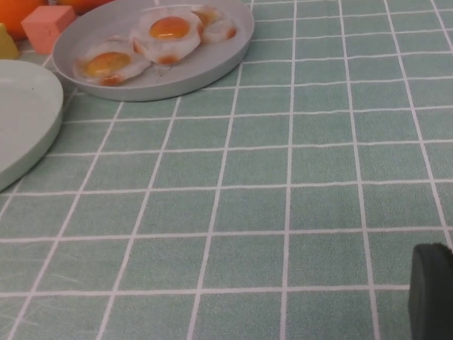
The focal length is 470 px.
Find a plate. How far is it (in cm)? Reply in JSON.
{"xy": [164, 82], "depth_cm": 41.3}
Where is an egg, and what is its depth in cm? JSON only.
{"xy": [164, 36], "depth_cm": 44.5}
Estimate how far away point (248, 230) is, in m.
0.291
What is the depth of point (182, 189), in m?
0.321
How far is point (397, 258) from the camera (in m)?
0.267
